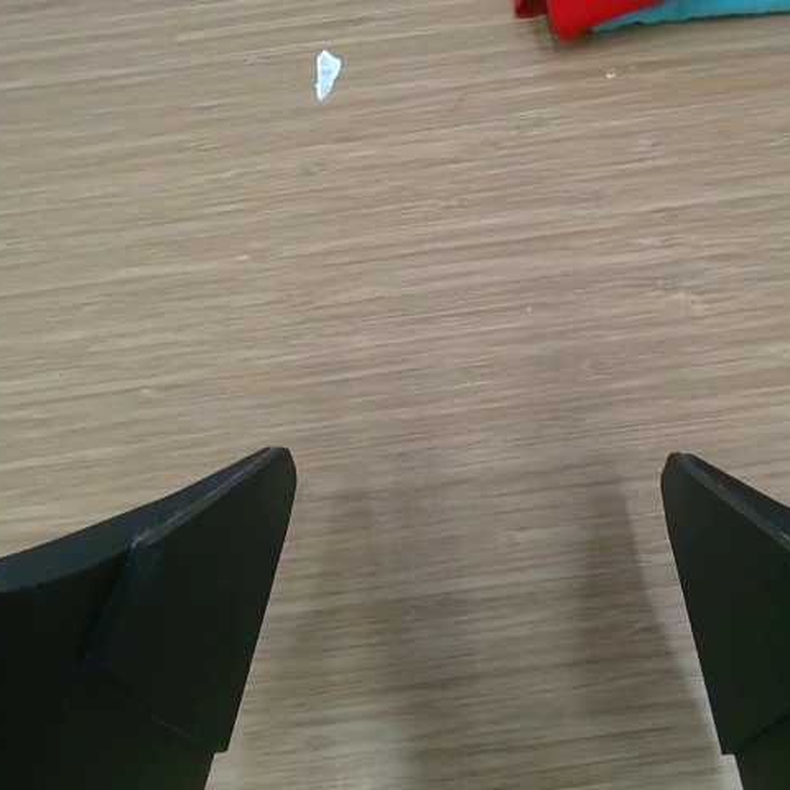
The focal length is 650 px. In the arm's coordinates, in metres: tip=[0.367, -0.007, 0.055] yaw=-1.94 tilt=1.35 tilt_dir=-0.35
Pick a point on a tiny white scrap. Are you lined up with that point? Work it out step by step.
Tiny white scrap: pixel (328, 66)
Going straight down, the gripper lands at: (481, 522)
Offset right in the image ≈ -0.066 m
Offset up in the image ≈ 0.193 m
Image right, in the arm's axes = (cos(yaw), sin(yaw)) = (cos(-1.94), sin(-1.94)) = (-0.361, -0.933)
Image up, in the arm's axes = (-sin(yaw), cos(yaw)) = (0.933, -0.361)
Move = offset right · image right + offset up · image up = -0.066 · (-0.361, -0.933) + 0.193 · (0.933, -0.361) = (0.204, -0.008) m
New position = tip + move = (0.367, -0.007) + (0.204, -0.008) = (0.571, -0.015) m
Distance to move = √(0.204² + (-0.008)²) = 0.204 m
Lined up (within 0.02 m)? 0.204 ≥ 0.02, so no
